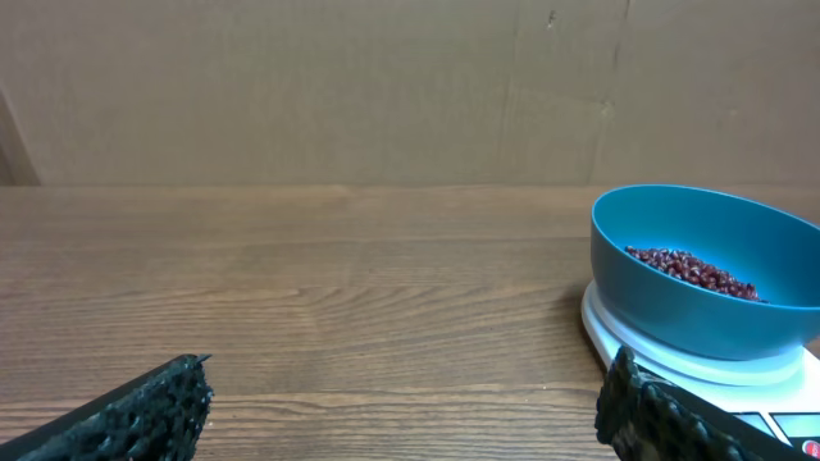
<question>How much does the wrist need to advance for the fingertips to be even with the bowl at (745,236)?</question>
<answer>23.8 centimetres</answer>
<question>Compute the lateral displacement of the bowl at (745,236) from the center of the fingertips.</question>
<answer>right 27.9 centimetres</answer>
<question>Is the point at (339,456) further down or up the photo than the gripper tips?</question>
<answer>down</answer>
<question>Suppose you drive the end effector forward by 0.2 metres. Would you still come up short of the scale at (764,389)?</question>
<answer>nope</answer>
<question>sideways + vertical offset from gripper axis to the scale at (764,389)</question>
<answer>right 23.4 centimetres and down 14.2 centimetres</answer>
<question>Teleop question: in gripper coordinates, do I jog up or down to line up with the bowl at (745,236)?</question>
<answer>down</answer>
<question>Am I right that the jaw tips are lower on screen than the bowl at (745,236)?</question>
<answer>yep</answer>
